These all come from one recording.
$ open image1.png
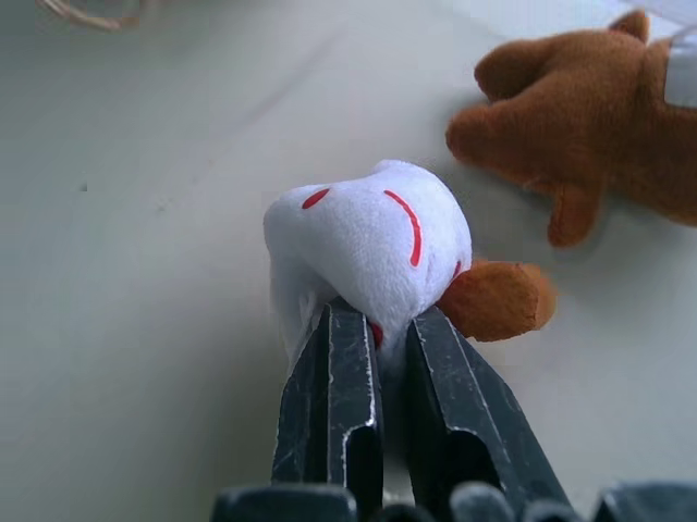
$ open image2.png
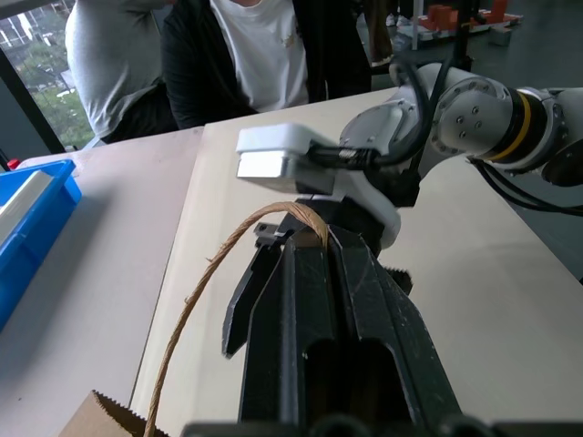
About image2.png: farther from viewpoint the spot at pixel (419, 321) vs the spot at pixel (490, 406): The spot at pixel (490, 406).
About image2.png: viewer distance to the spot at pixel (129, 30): 100.3 centimeters.
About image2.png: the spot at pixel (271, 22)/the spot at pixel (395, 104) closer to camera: The spot at pixel (395, 104).
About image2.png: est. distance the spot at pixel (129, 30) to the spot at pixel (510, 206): 105.8 centimeters.
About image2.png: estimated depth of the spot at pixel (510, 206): 38.2 centimeters.
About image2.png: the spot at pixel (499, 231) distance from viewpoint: 34.3 centimeters.
